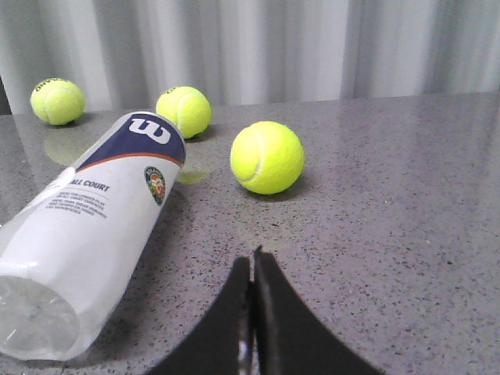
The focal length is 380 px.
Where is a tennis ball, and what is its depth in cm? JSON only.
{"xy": [266, 148], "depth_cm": 31.5}
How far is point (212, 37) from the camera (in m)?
0.603
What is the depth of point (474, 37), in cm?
60.1
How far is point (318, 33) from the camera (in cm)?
59.8
